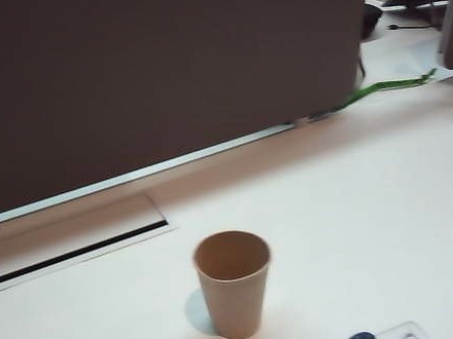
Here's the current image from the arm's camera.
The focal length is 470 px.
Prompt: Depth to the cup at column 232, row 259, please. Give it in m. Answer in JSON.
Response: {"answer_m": 0.482}

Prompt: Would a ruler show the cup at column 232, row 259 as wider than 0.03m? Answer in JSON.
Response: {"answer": true}

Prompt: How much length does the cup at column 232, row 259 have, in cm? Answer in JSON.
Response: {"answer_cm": 10.6}

